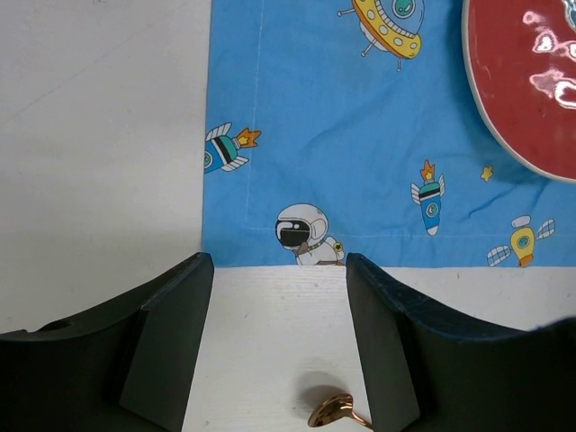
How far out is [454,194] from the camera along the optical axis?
265mm

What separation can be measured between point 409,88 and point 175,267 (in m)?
0.19

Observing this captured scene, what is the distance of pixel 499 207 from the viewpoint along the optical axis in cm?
27.8

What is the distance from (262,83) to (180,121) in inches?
2.12

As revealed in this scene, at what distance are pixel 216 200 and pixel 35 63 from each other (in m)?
0.12

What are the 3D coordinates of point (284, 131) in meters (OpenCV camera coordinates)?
(-0.004, -0.056, 0.221)

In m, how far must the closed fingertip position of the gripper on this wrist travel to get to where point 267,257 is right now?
0.10

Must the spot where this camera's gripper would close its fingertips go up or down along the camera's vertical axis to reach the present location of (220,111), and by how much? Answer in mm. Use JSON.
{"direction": "up", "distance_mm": 82}

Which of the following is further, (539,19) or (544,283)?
(544,283)

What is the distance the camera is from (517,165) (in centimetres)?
26.9

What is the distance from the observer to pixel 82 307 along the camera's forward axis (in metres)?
0.23

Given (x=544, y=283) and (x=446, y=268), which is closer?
(x=446, y=268)

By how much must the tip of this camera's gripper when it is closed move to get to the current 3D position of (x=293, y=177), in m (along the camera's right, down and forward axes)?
(0.008, -0.045, 0.082)

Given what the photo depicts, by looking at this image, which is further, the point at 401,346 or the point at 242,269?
the point at 242,269

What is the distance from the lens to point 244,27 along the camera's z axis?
7.82 inches

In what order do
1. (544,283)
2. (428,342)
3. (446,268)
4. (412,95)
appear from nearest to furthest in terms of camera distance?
(428,342), (412,95), (446,268), (544,283)

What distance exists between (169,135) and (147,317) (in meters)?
0.15

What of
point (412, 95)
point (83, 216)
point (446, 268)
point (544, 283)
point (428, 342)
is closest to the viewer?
point (428, 342)

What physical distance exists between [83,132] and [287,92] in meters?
0.12

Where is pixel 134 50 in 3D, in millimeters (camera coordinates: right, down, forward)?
(-85, -93, 190)

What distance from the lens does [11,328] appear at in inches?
8.60

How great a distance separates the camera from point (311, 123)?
224mm

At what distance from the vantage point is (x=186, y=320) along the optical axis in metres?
0.11

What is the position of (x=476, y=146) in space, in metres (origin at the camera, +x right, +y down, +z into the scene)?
(0.136, -0.055, 0.255)

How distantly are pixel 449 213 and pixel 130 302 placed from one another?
243 mm

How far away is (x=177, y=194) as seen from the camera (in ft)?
0.72

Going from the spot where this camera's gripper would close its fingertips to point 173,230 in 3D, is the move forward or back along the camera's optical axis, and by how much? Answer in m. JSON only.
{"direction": "forward", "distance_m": 0.075}
